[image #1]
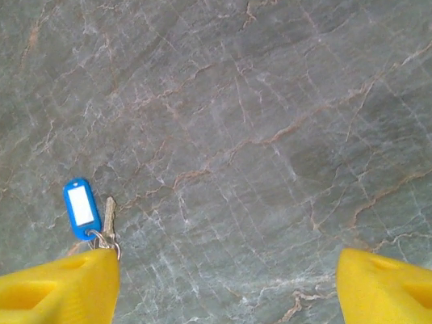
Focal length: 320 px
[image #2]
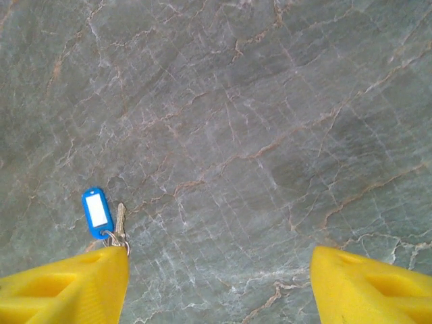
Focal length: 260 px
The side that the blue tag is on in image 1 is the left.
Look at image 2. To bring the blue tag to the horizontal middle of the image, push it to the right.
